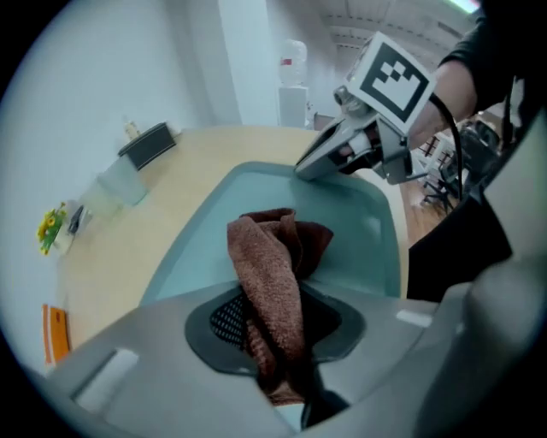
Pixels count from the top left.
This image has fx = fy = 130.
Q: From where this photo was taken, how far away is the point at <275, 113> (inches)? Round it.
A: 41in, roughly.
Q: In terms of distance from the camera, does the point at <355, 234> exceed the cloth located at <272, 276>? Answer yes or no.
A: Yes
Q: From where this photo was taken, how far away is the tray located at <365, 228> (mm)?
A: Somewhere near 138mm.
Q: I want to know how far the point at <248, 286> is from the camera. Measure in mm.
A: Roughly 87mm from the viewpoint.
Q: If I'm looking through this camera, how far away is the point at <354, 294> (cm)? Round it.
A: 7cm from the camera.
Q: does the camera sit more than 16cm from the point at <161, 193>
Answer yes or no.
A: Yes
